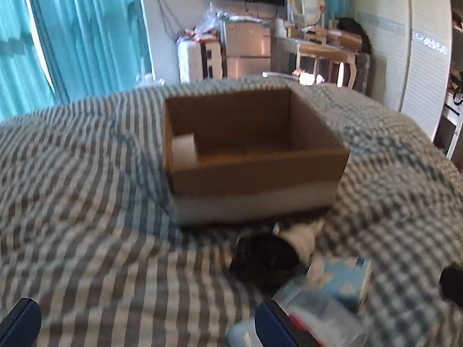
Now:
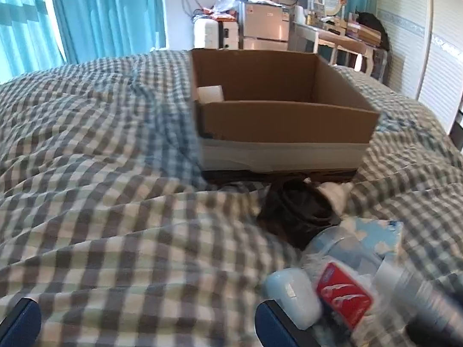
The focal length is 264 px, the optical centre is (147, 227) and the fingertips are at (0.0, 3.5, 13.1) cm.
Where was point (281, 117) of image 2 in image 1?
[247, 172]
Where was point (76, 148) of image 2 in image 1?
[61, 215]
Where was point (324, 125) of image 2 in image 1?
[292, 173]
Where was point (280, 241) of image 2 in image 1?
[249, 289]
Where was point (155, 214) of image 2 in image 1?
[129, 283]
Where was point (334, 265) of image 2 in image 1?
[295, 314]
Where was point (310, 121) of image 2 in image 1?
[276, 172]
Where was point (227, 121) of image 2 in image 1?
[196, 182]
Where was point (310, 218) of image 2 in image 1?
[277, 269]
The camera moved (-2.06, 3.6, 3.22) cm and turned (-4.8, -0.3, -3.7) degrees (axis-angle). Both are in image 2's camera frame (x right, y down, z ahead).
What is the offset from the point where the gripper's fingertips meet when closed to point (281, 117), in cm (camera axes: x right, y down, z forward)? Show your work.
In image 1: (247, 172)
Lens distortion: too large to triangulate
Estimated depth ≈ 21.2 cm
Right of the camera ≈ 12.8 cm
Down from the camera ≈ -10.6 cm
Offset = (right, down, depth) − fingertips = (12.8, -10.6, 21.2) − (0.0, 3.5, 13.1) = (12.8, -14.1, 8.1) cm
Between the fingers? no
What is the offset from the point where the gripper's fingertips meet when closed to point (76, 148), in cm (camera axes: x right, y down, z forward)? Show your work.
In image 1: (61, 215)
Lens distortion: too large to triangulate
Estimated depth ≈ 24.7 cm
Right of the camera ≈ -7.1 cm
Down from the camera ≈ -7.9 cm
Offset = (right, down, depth) − fingertips = (-7.1, -7.9, 24.7) − (0.0, 3.5, 13.1) = (-7.1, -11.4, 11.6) cm
Between the fingers? no
